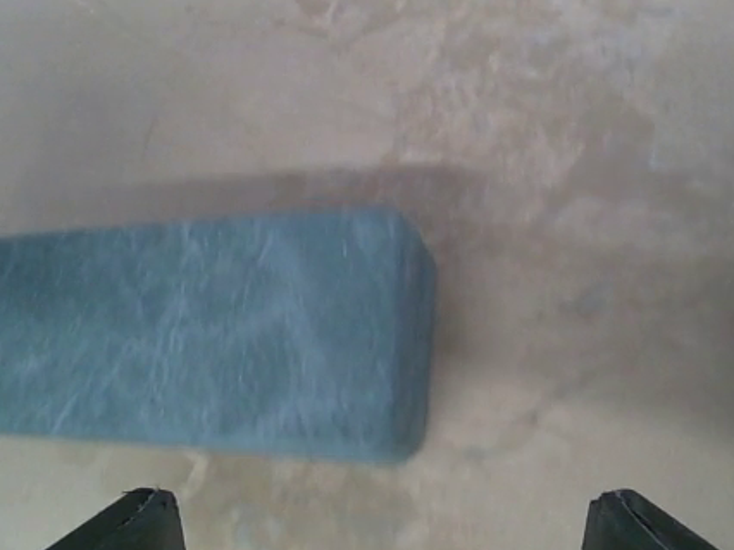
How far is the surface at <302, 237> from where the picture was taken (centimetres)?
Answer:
18.2 cm
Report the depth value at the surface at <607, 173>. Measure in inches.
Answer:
7.5 in
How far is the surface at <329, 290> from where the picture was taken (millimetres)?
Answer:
175 mm
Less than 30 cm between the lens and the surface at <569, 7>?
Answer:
yes
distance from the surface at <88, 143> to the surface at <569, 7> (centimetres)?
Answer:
18.8 cm
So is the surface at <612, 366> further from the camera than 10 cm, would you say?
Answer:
yes
